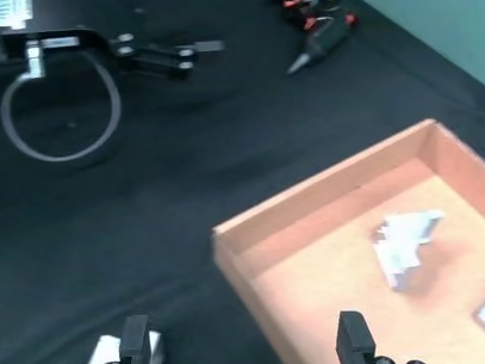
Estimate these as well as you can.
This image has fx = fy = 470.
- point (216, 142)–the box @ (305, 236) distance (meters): 0.111
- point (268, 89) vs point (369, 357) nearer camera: point (369, 357)
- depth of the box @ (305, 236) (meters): 0.347
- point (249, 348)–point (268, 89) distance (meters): 0.240
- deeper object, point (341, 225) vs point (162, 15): point (162, 15)
